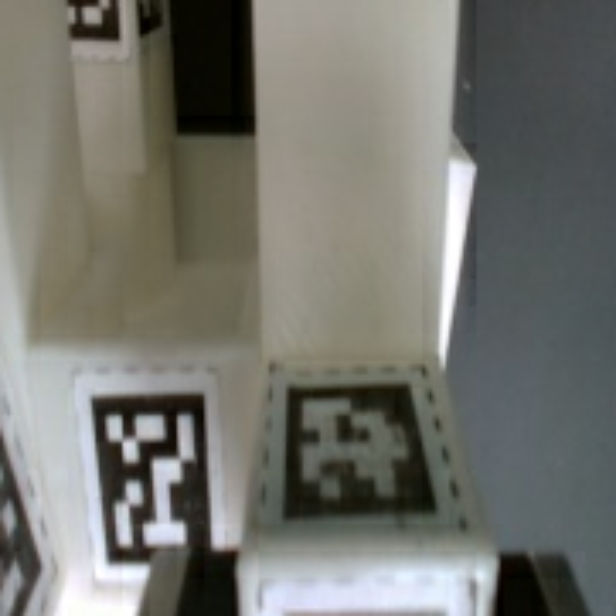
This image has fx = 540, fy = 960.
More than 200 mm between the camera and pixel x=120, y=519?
no
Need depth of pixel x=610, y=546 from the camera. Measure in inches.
8.5 in
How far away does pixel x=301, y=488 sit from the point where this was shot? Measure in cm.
6.7 cm
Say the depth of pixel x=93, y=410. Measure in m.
0.091 m
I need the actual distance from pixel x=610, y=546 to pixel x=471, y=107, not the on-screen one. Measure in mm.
120 mm
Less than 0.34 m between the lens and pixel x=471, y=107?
yes
